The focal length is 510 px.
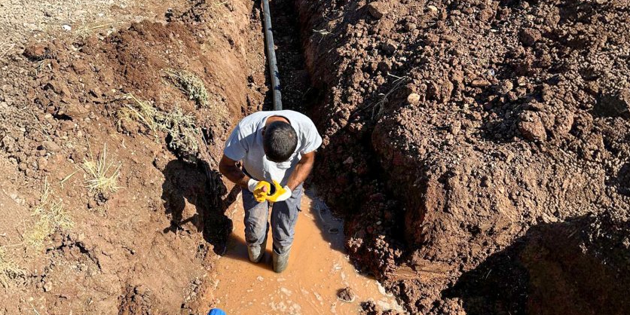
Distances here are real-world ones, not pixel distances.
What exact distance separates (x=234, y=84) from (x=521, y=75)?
10.1ft

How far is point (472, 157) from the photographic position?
176 inches

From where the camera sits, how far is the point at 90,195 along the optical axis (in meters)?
3.98

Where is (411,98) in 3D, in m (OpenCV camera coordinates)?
(0.92, -0.57, 4.93)

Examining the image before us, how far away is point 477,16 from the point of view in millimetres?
5710

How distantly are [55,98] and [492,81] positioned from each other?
13.3 feet

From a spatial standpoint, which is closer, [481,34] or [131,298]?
[131,298]

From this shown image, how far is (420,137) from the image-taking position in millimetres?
4671

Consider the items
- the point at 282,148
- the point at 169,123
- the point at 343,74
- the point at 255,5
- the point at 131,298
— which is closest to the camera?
the point at 282,148

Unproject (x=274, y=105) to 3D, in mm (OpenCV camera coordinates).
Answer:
(-440, -575, 5554)

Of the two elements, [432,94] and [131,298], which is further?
[432,94]

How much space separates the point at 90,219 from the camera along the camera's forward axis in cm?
392

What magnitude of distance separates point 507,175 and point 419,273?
1.12m

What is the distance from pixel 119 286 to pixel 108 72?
202 cm

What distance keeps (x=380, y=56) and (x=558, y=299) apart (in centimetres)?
292

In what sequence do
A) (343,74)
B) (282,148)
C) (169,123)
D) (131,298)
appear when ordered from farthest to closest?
1. (343,74)
2. (169,123)
3. (131,298)
4. (282,148)

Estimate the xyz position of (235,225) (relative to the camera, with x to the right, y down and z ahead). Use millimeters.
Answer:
(-779, 661, 5052)

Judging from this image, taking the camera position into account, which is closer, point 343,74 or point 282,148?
point 282,148

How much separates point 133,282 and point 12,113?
1686mm

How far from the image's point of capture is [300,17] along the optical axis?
23.4ft

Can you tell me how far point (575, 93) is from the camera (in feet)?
15.3

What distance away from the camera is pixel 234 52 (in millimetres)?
6198

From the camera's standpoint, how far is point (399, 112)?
4.92 m
